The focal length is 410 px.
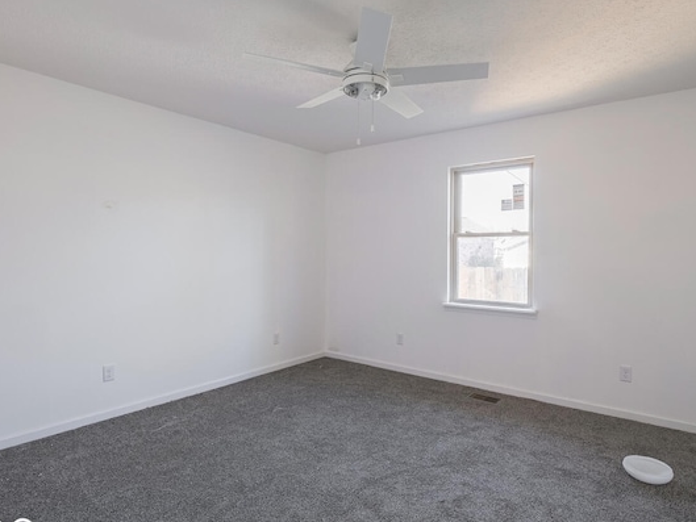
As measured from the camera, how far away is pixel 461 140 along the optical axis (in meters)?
4.00

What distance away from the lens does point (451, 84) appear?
288cm

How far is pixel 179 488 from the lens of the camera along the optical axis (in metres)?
2.33

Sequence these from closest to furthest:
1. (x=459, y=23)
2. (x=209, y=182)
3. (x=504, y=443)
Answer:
(x=459, y=23)
(x=504, y=443)
(x=209, y=182)

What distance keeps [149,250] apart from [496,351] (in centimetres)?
322

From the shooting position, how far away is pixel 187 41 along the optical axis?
2418mm

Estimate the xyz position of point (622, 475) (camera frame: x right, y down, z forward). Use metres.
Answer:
(1.61, 1.25, 2.33)

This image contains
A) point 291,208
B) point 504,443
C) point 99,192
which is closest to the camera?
point 504,443

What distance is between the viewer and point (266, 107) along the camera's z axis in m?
3.47

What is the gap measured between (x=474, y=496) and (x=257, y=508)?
114cm

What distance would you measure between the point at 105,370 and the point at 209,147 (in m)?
2.10

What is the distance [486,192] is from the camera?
400cm

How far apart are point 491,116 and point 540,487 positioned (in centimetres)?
287

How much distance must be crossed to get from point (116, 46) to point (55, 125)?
0.93 metres

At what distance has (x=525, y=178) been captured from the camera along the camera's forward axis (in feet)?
12.2

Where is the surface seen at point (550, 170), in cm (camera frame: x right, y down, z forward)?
(176, -79, 348)

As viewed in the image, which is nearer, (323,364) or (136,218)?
(136,218)

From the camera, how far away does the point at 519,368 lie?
3687mm

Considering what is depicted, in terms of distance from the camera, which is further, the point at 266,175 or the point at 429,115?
the point at 266,175

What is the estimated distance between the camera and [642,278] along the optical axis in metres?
3.05

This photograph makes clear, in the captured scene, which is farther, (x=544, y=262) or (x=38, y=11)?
(x=544, y=262)

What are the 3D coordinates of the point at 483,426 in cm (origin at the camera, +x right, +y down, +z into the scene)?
(103, 125, 306)

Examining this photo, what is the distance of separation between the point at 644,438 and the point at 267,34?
11.7ft
